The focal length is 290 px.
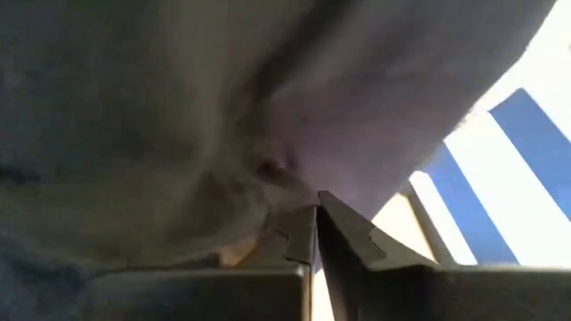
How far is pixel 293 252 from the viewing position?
2.45 inches

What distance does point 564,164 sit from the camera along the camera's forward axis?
38.8 cm

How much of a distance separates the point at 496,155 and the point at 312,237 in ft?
1.626

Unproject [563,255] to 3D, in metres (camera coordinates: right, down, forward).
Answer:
(0.361, 0.124, 0.380)

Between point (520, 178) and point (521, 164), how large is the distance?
20 mm

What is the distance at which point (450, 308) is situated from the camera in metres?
0.035

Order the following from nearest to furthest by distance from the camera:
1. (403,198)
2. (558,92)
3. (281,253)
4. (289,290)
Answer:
(289,290), (281,253), (558,92), (403,198)

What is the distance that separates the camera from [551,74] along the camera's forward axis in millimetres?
413

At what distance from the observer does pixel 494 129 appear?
0.457 m

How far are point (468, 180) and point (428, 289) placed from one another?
0.519 metres

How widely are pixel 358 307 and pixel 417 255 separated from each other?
1.7cm

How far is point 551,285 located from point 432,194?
532 mm

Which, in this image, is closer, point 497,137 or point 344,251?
point 344,251

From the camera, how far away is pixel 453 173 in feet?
1.615

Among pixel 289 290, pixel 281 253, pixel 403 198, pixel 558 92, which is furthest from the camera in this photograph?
pixel 403 198

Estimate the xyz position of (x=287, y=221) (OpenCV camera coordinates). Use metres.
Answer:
(0.000, 0.016, 0.078)

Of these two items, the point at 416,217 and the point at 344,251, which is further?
the point at 416,217

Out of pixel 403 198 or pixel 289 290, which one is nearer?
pixel 289 290

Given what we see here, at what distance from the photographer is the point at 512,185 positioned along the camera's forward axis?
427mm

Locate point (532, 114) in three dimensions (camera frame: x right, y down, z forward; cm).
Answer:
(36.1, -6.7, 42.3)

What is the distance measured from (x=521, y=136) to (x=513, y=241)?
0.154 metres

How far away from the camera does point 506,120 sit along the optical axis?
447 millimetres

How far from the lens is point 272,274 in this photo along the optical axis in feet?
0.112
